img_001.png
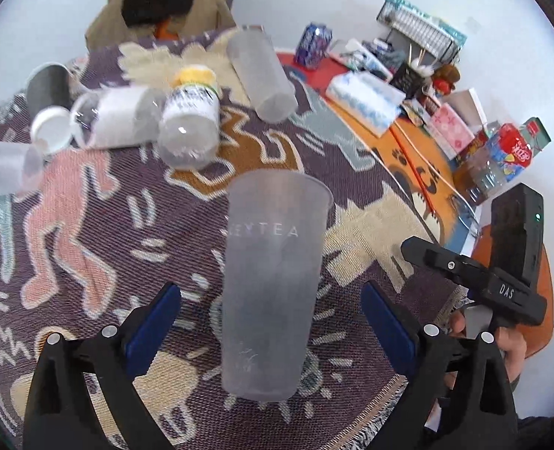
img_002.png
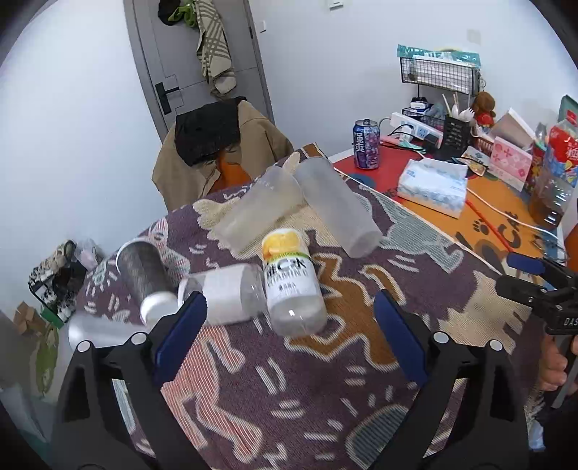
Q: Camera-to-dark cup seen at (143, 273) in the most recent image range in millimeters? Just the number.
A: 264
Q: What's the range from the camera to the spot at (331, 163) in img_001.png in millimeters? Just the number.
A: 298
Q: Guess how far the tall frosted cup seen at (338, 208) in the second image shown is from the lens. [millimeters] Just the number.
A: 315
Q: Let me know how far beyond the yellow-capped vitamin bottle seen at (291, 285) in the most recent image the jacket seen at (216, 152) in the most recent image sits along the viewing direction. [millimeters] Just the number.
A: 596
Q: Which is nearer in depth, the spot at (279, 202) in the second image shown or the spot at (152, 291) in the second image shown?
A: spot at (152, 291) in the second image shown
